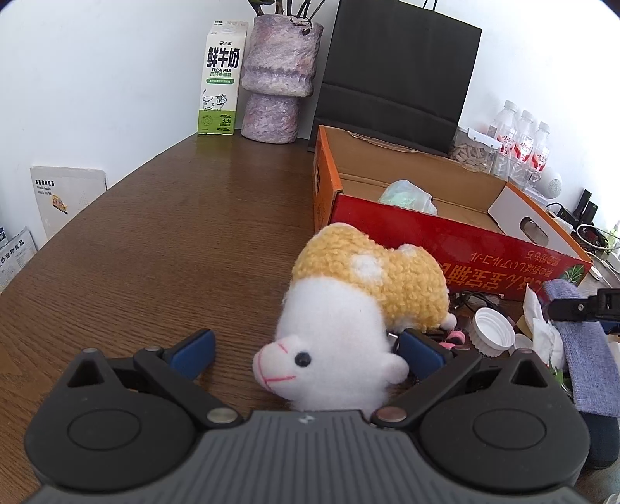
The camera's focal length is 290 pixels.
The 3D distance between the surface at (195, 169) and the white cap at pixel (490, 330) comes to 37.9 centimeters.
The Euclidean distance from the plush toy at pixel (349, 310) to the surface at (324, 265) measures 3.0 centimeters.
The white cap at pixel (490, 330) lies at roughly 18.2 centimeters from the camera.
